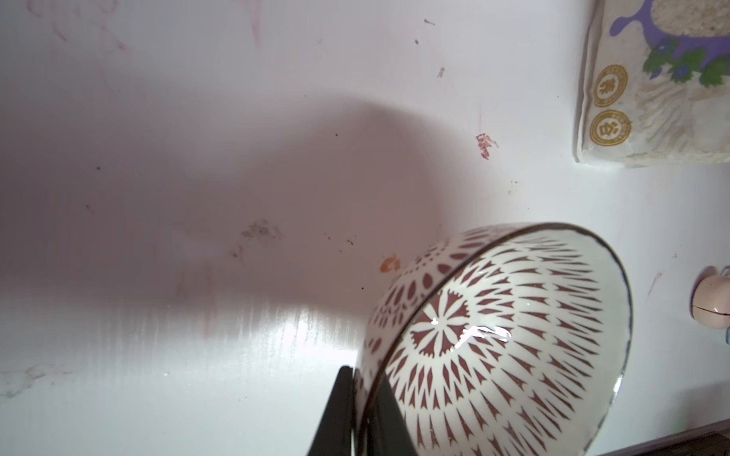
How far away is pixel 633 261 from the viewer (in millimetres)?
238

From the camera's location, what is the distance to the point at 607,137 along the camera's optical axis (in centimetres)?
18.0

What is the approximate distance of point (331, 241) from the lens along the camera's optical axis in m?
0.144

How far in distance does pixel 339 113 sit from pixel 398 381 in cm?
12.4

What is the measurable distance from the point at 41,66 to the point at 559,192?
0.283 meters

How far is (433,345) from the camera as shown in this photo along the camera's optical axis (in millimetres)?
133

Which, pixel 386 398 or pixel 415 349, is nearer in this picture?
pixel 386 398

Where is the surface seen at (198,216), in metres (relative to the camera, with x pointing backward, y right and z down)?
(-0.122, -0.076, -0.005)

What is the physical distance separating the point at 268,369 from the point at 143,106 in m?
0.128

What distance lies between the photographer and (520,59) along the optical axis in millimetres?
171

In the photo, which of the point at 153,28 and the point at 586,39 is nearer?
the point at 153,28

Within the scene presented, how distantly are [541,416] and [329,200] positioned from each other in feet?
0.447

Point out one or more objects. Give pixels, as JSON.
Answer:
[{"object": "oats", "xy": [695, 8]}]

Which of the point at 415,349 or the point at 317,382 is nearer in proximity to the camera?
the point at 415,349

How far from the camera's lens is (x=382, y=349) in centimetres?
7.2

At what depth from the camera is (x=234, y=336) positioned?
0.439 ft

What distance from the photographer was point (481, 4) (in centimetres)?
15.7

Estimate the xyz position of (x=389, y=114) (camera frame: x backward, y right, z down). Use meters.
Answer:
(-0.146, 0.013, -0.058)
